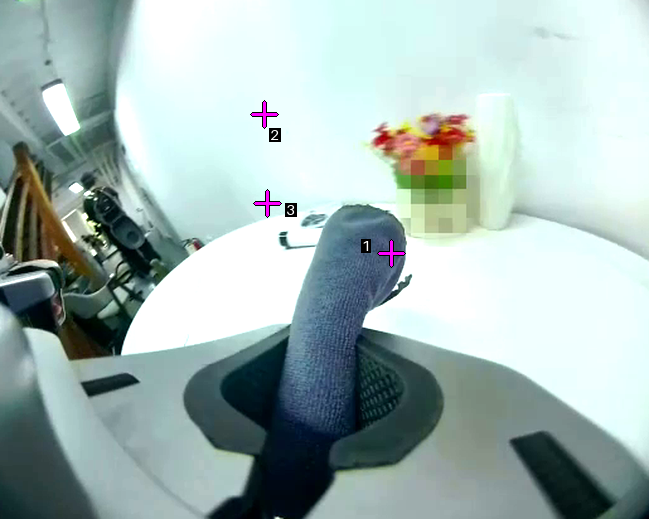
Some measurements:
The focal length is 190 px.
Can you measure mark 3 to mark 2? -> 31.6 cm
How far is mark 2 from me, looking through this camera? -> 41.5 cm
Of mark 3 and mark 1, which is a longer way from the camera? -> mark 3
